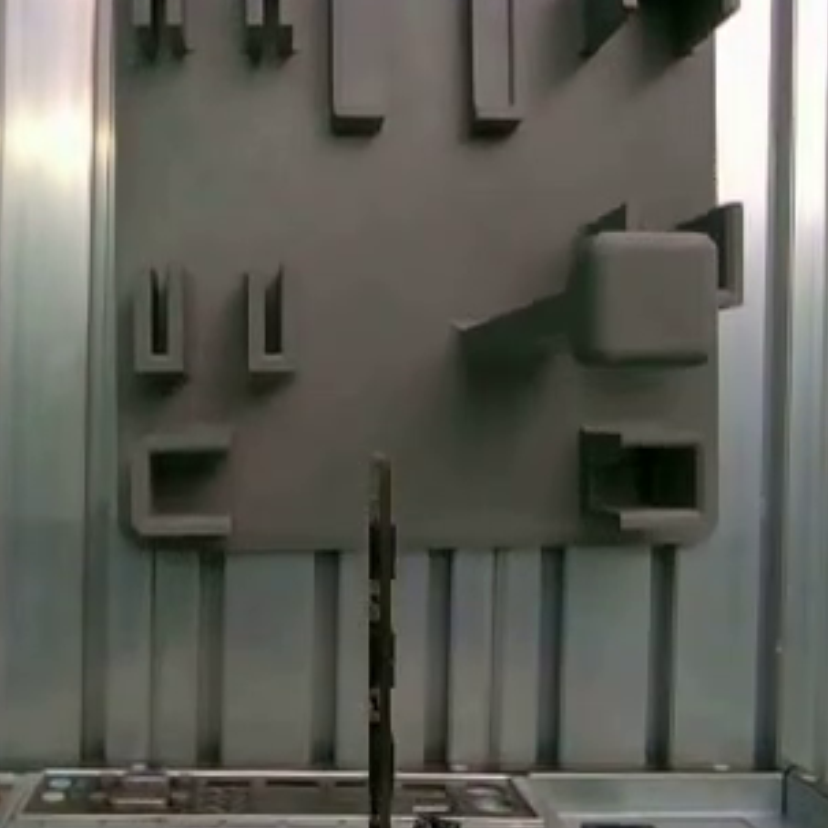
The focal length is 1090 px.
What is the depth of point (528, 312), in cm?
28.4
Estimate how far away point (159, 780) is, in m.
0.35
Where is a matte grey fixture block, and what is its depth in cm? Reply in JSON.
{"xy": [427, 233], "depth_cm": 36.9}
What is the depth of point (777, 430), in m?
0.38
